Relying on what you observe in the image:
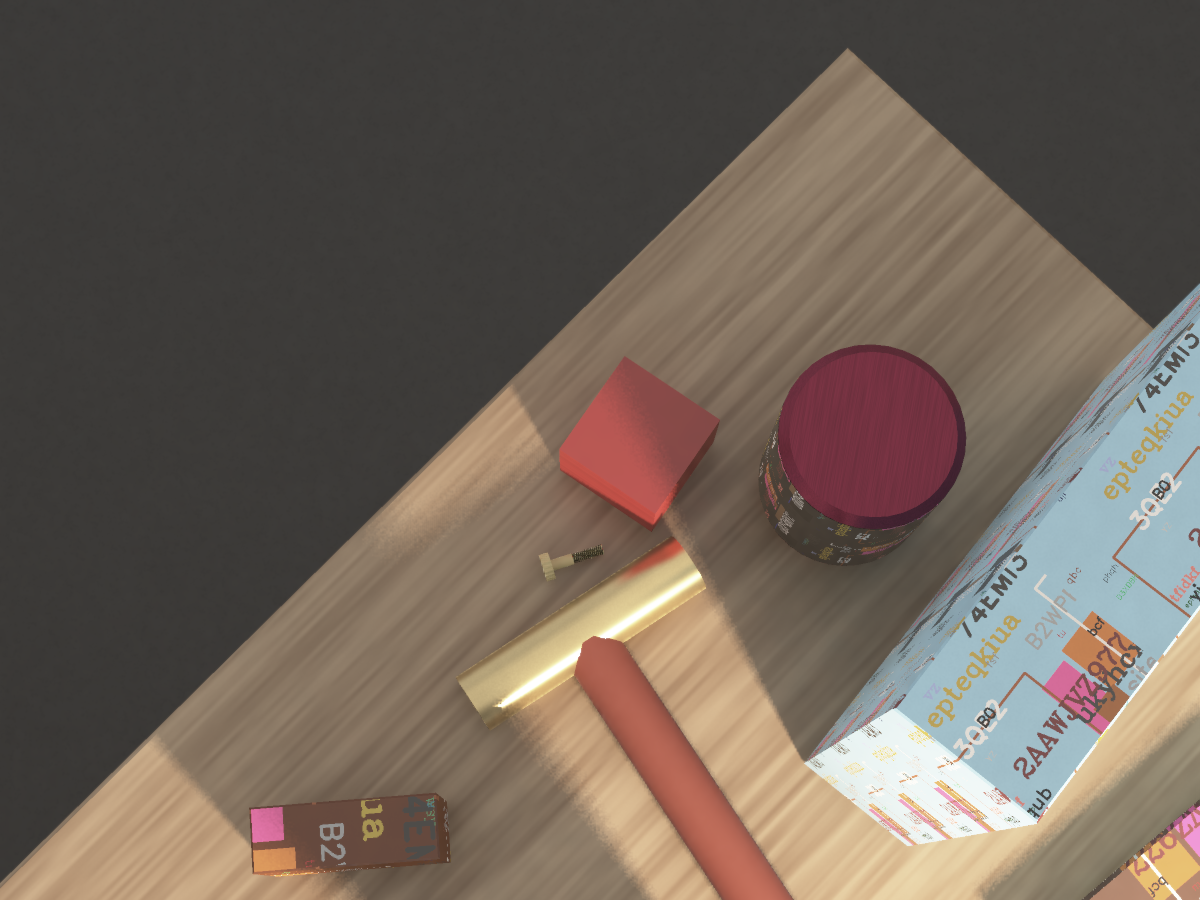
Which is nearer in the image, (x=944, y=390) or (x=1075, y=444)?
(x=1075, y=444)

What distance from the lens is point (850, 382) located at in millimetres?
924

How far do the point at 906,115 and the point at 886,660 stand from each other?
9.81 inches

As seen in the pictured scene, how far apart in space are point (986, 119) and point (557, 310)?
16.05 inches

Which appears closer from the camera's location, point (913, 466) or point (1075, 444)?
point (1075, 444)

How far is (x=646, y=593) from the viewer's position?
0.992 metres

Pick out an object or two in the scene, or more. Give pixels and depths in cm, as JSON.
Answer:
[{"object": "box", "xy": [349, 835], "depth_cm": 91.6}, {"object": "can", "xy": [860, 454], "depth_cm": 91.9}]

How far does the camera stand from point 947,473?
91.8cm

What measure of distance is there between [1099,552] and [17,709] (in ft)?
4.476

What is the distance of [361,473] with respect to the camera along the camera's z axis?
1969mm

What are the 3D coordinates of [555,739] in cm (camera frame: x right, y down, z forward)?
(-1.9, 12.4, 100.6)

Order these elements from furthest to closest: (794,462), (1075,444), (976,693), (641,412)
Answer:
(641,412), (794,462), (1075,444), (976,693)

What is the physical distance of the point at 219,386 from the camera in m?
1.982

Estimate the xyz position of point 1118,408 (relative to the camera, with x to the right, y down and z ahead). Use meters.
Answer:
(0.172, -0.014, 0.780)

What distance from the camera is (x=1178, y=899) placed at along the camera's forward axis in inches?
38.62

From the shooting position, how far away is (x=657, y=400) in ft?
3.232

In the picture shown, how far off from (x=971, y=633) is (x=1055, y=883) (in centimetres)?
30.7

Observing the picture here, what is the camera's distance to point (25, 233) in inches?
78.96
